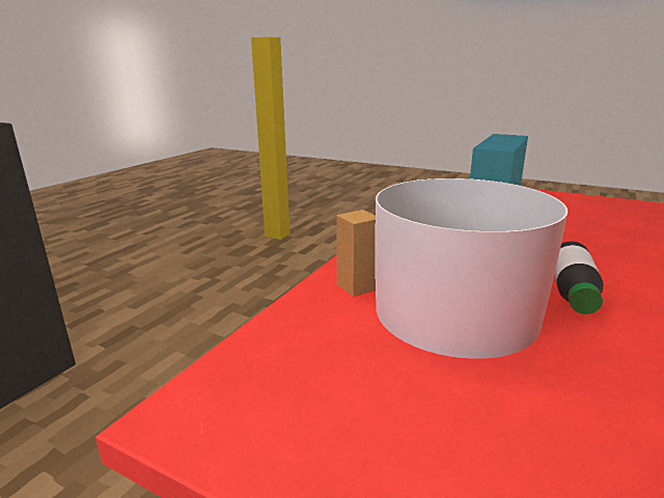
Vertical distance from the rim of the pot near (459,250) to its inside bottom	11.9 cm
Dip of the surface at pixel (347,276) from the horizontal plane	90 deg
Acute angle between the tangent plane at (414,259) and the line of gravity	1 deg
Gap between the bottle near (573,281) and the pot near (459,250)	2.6 cm
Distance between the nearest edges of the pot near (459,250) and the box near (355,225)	0.5 cm
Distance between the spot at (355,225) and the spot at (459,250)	14.4 cm
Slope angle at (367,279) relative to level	90 deg
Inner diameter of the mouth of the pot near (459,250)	17.5 cm
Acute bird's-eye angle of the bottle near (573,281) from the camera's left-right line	72 deg
